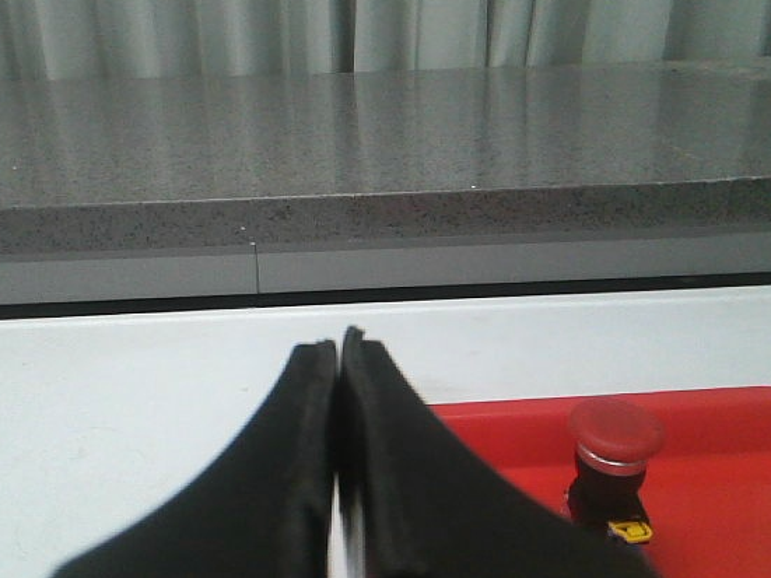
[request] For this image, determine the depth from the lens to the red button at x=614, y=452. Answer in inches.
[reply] 11.1 inches
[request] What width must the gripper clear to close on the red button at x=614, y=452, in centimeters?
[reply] 3.5 centimeters
